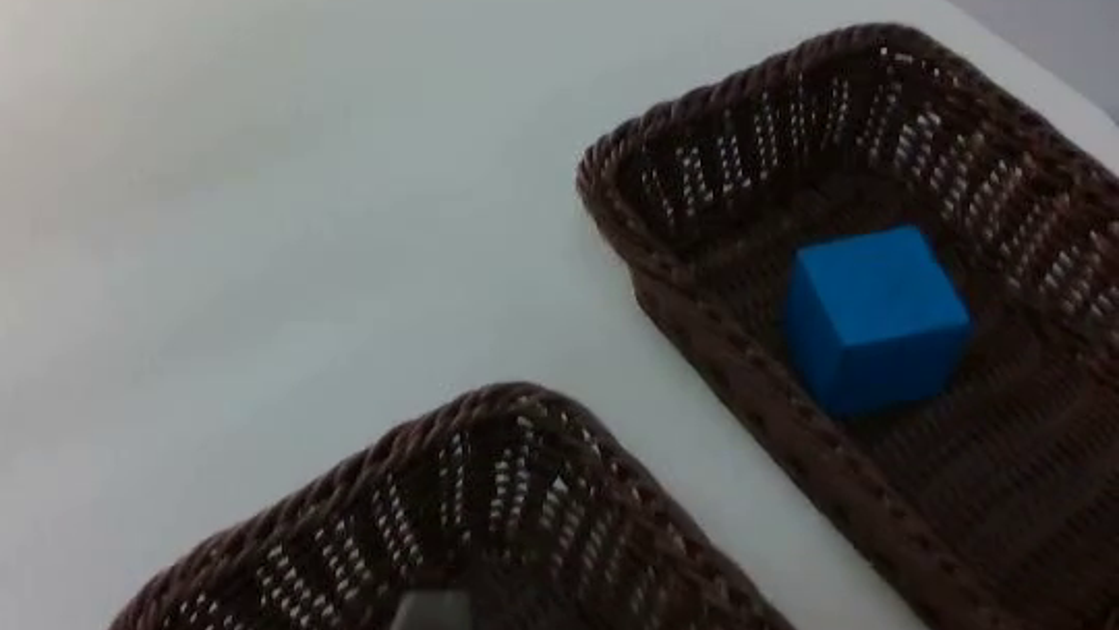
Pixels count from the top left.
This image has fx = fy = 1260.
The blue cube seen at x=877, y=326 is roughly seven centimetres across.
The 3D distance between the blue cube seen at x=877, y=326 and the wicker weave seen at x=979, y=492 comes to eight centimetres.
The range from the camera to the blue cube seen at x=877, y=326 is forty-seven centimetres.
